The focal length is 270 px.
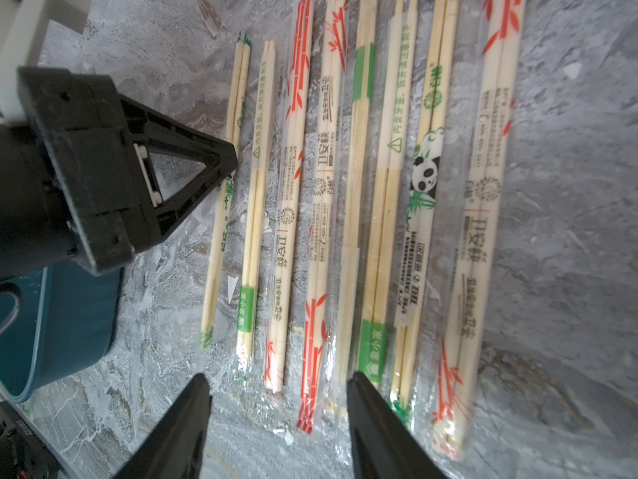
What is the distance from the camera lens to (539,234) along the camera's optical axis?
4.84 inches

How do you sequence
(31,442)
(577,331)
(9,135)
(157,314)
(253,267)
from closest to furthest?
1. (9,135)
2. (577,331)
3. (253,267)
4. (157,314)
5. (31,442)

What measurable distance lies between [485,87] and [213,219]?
17.4cm

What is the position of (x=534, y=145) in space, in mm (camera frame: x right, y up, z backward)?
(88, 36, -124)

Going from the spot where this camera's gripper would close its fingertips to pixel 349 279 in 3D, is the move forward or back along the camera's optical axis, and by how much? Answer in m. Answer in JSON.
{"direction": "forward", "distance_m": 0.051}

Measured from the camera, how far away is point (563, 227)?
12.0cm

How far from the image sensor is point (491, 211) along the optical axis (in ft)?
0.412

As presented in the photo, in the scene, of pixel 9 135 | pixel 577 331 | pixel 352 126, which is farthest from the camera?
pixel 352 126

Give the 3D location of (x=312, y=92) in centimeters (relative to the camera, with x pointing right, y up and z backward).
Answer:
(-0.6, 8.6, -16.7)

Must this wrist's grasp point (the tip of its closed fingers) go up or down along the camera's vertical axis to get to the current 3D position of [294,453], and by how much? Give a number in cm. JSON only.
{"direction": "down", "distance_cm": 7.0}

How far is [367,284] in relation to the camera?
0.474 feet

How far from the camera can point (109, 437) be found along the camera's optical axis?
23.9 centimetres

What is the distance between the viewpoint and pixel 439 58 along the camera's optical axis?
135 millimetres

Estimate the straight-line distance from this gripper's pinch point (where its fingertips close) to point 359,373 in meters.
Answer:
0.027

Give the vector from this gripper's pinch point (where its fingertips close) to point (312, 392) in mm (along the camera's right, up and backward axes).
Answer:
(8, -31, -59)

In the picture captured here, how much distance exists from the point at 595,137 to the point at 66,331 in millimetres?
335

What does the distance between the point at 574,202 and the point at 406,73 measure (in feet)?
0.284

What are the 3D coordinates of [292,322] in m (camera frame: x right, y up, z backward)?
(-0.018, -0.048, -0.167)

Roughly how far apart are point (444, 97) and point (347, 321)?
0.112m

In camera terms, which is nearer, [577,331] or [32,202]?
[32,202]

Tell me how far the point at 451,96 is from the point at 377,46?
0.049 meters

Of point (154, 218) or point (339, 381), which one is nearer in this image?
point (154, 218)

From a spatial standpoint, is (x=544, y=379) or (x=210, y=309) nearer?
(x=544, y=379)

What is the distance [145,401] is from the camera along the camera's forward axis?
21.9 cm

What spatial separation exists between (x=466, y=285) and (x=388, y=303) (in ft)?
0.116

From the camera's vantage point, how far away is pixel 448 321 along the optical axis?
130 mm

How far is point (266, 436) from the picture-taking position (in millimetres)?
169
